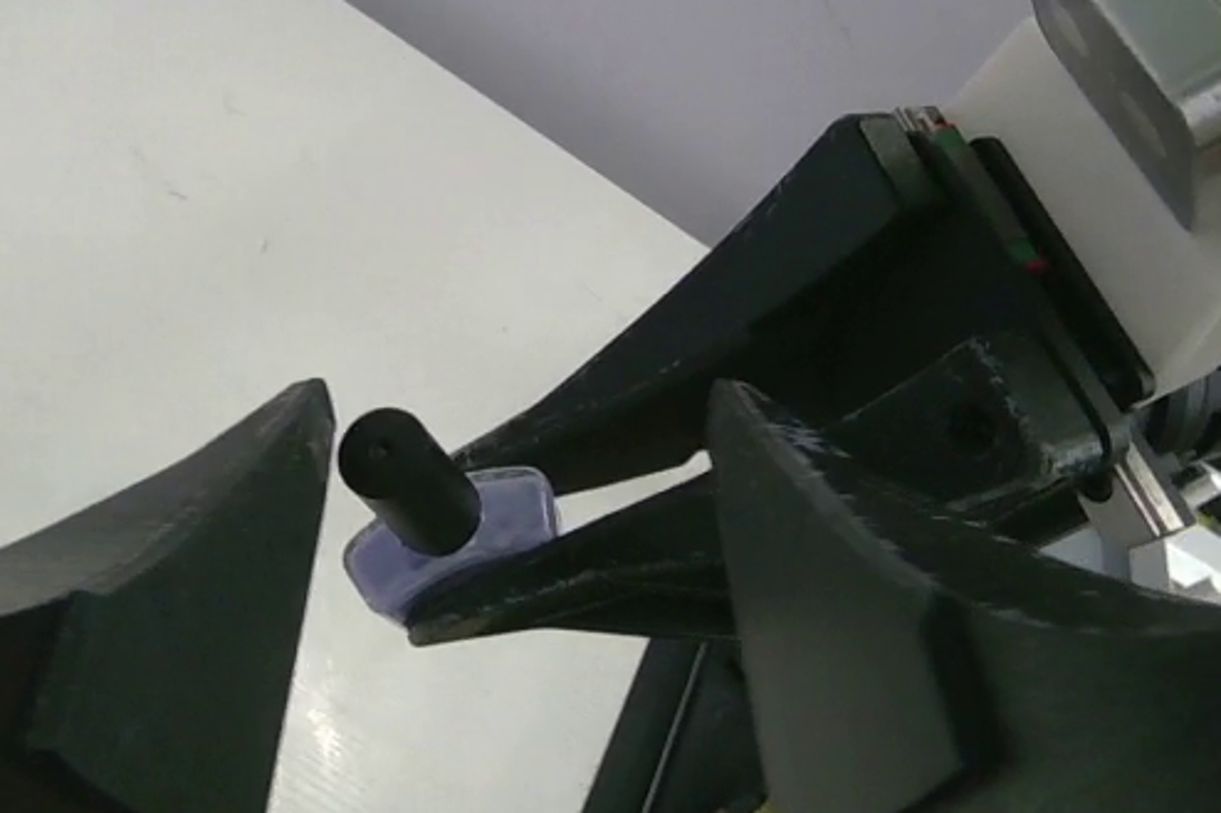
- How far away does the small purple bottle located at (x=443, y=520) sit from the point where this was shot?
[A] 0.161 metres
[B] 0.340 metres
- A
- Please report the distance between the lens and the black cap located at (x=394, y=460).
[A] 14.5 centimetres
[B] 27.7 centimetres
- A
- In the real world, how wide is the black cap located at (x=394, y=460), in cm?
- 1.4 centimetres
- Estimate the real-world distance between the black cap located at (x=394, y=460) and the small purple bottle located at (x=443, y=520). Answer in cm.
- 2.1 centimetres
